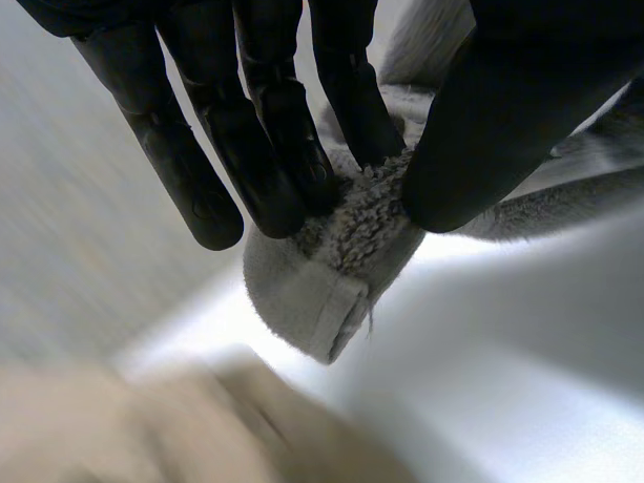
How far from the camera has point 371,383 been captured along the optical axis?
0.385 m

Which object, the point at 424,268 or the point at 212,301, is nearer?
the point at 424,268

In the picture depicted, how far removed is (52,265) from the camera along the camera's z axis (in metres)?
0.557

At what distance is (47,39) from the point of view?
0.525 meters

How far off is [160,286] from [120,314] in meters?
0.067

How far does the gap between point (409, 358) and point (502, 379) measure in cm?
8.6

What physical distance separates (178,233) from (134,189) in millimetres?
86

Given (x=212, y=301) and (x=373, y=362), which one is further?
(x=212, y=301)

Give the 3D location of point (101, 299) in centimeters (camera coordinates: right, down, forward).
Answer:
(-31.3, 8.3, 58.6)

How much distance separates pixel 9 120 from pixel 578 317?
67.2 centimetres

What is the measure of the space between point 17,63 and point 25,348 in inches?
14.54

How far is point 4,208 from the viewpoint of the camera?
530mm

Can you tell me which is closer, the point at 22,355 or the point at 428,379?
the point at 428,379

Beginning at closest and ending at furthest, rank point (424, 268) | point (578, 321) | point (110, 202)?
point (578, 321) < point (424, 268) < point (110, 202)

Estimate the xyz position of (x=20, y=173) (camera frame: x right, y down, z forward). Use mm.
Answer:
(-388, -87, 532)

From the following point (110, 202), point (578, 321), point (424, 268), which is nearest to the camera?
point (578, 321)

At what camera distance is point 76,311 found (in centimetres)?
57.6

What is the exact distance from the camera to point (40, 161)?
538mm

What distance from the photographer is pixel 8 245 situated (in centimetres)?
53.6

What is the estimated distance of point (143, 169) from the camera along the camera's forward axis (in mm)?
587

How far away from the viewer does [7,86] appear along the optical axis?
1.692 feet

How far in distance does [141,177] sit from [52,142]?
11.5cm

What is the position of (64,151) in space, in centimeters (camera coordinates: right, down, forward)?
(-34.1, -11.9, 54.7)
